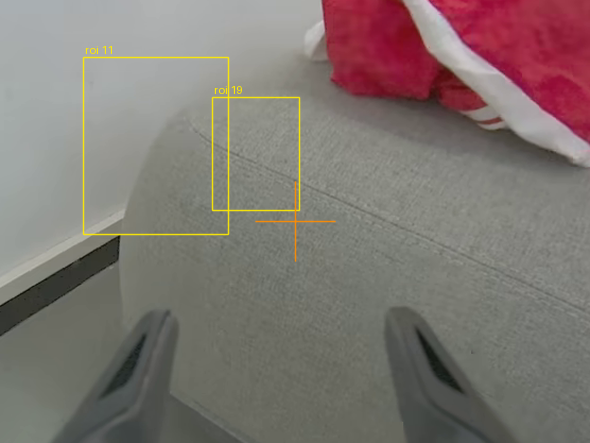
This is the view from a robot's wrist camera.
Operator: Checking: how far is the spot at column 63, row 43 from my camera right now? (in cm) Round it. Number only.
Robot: 51
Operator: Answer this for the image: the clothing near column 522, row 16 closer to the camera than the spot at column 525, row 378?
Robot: No.
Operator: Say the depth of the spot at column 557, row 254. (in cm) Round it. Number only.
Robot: 28
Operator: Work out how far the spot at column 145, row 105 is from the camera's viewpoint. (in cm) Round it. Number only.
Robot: 65
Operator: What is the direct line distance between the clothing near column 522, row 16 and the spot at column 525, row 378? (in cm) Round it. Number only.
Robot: 20
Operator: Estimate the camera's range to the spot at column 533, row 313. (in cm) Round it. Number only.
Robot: 27
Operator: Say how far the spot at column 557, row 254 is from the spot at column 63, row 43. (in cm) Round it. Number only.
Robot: 47
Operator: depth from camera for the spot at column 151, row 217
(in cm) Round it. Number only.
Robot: 36
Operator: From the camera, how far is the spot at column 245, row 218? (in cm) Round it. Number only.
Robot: 32
